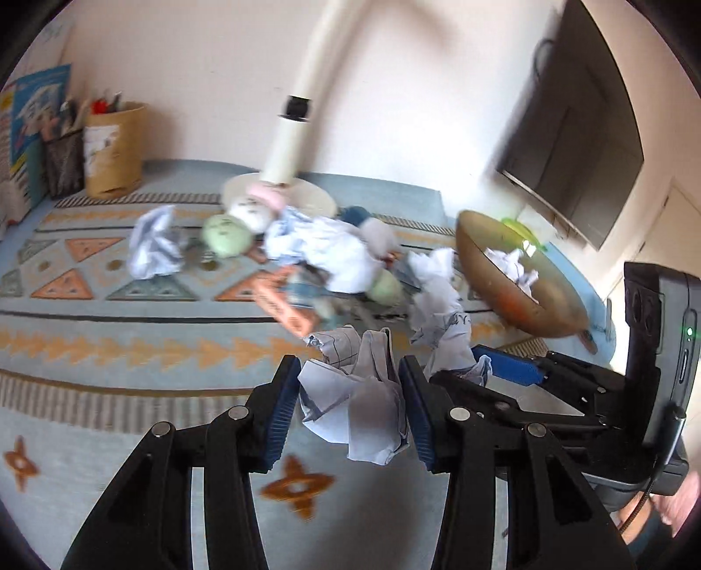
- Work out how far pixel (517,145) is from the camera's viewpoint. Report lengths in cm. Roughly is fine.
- 37 cm
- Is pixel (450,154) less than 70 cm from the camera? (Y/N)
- Y
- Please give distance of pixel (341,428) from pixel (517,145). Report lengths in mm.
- 534 mm
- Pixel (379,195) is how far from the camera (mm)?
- 477 mm
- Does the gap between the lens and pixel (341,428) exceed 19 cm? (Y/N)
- N
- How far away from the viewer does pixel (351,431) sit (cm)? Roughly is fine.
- 9 cm
